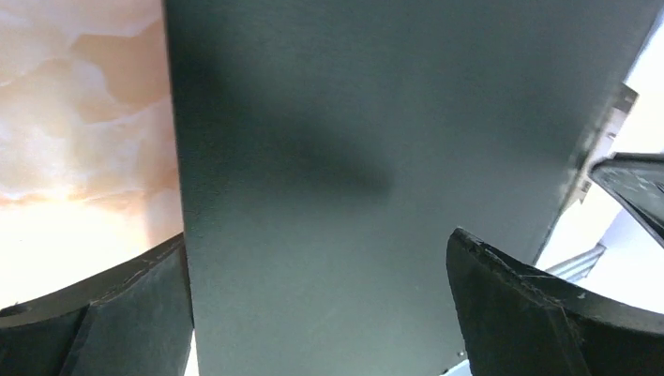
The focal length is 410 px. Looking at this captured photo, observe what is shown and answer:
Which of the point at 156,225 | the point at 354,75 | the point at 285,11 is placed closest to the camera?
the point at 285,11

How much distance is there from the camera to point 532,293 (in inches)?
3.46

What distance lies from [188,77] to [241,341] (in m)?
0.13

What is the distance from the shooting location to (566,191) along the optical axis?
0.972ft

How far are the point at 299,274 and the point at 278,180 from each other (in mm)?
55

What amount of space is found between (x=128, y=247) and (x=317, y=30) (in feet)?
0.40

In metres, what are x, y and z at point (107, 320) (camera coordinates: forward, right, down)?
(0.081, -0.046, 0.027)

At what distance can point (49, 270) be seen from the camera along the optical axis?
160mm

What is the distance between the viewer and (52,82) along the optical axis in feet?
0.42

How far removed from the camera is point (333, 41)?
147 mm

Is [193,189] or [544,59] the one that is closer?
[193,189]

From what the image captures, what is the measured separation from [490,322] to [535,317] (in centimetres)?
2.5

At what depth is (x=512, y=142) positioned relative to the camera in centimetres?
23.3

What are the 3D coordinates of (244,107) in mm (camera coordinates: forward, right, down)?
(140, -30, -28)

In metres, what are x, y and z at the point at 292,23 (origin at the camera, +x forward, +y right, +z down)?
(0.136, -0.014, -0.055)

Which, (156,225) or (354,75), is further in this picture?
(156,225)

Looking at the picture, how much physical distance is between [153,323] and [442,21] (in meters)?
0.15

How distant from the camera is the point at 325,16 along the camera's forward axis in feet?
0.46

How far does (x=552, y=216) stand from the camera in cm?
30.3

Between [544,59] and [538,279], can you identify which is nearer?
[538,279]

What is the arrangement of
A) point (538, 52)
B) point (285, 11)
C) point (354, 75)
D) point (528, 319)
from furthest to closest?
point (538, 52) → point (354, 75) → point (285, 11) → point (528, 319)

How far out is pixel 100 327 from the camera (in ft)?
0.26

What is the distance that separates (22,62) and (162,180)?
0.06m
